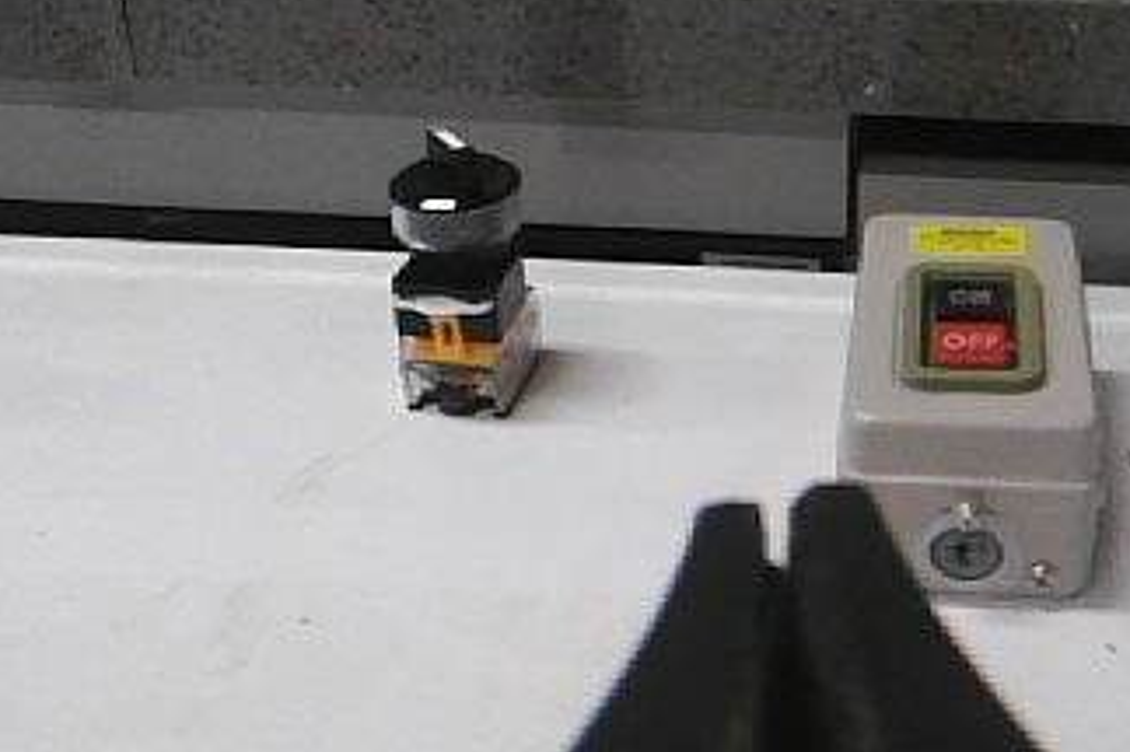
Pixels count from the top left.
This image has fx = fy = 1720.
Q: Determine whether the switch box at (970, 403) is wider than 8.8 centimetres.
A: No
